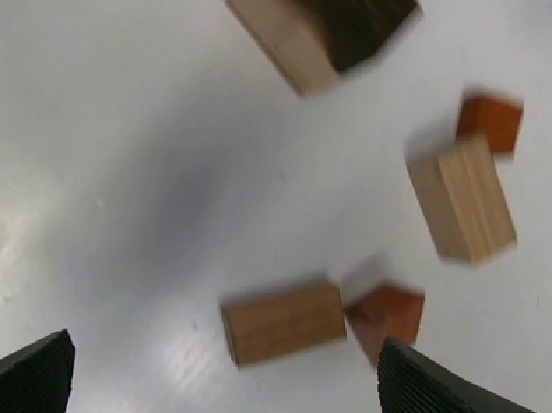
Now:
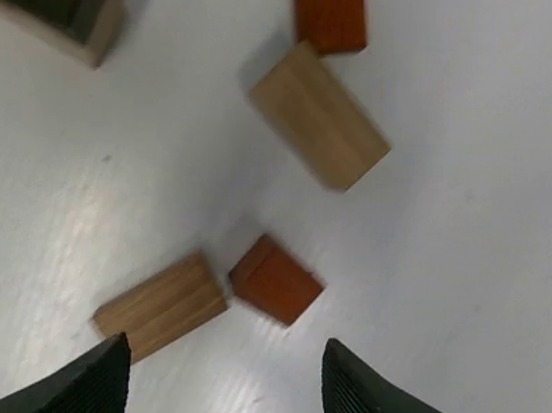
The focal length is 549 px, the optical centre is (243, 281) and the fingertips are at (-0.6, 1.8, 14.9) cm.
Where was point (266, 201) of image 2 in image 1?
[396, 255]
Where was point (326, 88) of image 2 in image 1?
[488, 178]
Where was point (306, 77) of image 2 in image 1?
[477, 164]
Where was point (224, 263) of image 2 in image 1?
[344, 296]
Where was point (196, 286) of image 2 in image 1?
[328, 308]
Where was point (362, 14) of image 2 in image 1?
[516, 132]
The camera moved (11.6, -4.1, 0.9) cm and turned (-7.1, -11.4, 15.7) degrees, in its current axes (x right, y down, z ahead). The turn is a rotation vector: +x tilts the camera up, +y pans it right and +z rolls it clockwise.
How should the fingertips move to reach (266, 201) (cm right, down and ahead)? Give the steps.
Same point in image 1: (396, 255)
Lens distortion: small
Corrected for the turn = (396, 255) rotated by (7.1, 11.4, -15.7) degrees = (501, 121)
Parallax in x = 501 - 266 = 235 px
Pixels from centre = 501 - 243 = 258 px
Depth = (focal length * move right - pixels from centre * move ahead) / parallax = (549 * 11.6 - 258 * 0.9) / 235 = (6368.4 - 232.2) / 235 = 6136.2 / 235 = 26.1 cm
Right of the camera = (x - centre x) * depth / focal length = (266 - 243) * 26.1 / 549 = 1.1 cm
Down from the camera = (y - centre y) * depth / focal length = (201 - 281) * 26.1 / 549 = -3.8 cm
From the fingertips = (right, down, depth) - fingertips = (1.1, -3.8, 26.1) - (-0.6, 1.8, 14.9) = (1.7, -5.6, 11.2) cm
Between the fingers? no
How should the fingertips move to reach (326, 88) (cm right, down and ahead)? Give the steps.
Same point in image 1: (488, 178)
Lens distortion: small
Corrected for the turn = (488, 178) rotated by (7.1, 11.4, -15.7) degrees = (591, -1)
Parallax in x = 591 - 326 = 265 px
Pixels from centre = 591 - 243 = 348 px
Depth = (focal length * move right - pixels from centre * move ahead) / parallax = (549 * 11.6 - 348 * 0.9) / 265 = (6368.4 - 313.2) / 265 = 6055.2 / 265 = 22.8 cm
Right of the camera = (x - centre x) * depth / focal length = (326 - 243) * 22.8 / 549 = 3.4 cm
Down from the camera = (y - centre y) * depth / focal length = (88 - 281) * 22.8 / 549 = -8.0 cm
From the fingertips = (right, down, depth) - fingertips = (3.4, -8.0, 22.8) - (-0.6, 1.8, 14.9) = (4.0, -9.8, 7.9) cm
Between the fingers? no
